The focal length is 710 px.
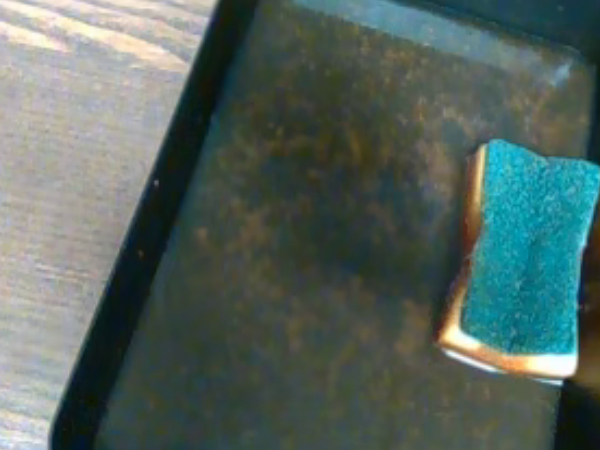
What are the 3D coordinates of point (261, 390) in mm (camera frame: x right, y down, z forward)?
(-14, 64, 272)

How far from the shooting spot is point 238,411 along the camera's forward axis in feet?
0.88

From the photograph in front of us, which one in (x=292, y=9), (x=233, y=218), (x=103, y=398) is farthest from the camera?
(x=292, y=9)

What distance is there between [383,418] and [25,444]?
0.13m

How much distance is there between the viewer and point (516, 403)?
10.96 inches

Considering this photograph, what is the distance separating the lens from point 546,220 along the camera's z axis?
0.932ft

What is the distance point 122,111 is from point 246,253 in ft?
0.28

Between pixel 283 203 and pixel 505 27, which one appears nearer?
pixel 283 203

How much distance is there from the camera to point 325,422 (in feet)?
0.88

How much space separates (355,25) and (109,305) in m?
0.18

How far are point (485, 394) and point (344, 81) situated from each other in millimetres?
155

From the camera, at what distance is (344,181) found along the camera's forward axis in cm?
31.1

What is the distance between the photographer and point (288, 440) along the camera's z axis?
0.871 feet

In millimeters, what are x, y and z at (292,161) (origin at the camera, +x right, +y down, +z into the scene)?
(-3, -27, 312)

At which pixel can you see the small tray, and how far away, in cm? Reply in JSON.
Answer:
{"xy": [294, 270], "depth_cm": 29.3}

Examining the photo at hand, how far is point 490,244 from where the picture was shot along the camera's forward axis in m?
0.28

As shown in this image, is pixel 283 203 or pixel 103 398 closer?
pixel 103 398

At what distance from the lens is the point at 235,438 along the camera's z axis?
0.868ft
